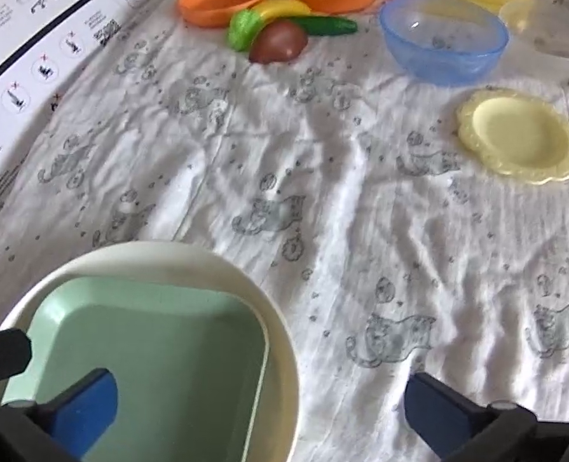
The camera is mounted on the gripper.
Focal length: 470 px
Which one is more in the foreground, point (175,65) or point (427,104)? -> point (427,104)
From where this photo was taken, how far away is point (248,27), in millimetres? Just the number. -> 390
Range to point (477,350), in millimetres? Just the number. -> 227
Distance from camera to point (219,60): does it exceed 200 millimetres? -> yep
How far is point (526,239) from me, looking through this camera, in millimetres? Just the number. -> 266
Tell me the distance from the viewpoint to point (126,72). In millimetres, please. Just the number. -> 416
